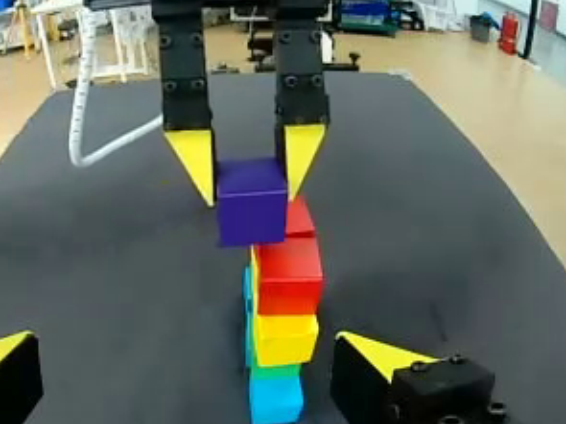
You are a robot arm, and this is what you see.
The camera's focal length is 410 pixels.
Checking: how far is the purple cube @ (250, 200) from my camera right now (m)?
~0.176 m.

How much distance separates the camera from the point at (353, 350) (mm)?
~97 mm.

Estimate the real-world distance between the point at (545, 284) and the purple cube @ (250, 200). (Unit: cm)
~33.8 cm.

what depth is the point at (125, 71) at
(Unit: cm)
~269.2 cm.

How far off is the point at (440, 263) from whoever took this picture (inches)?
~14.4 in.

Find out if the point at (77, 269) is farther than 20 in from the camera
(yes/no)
No.

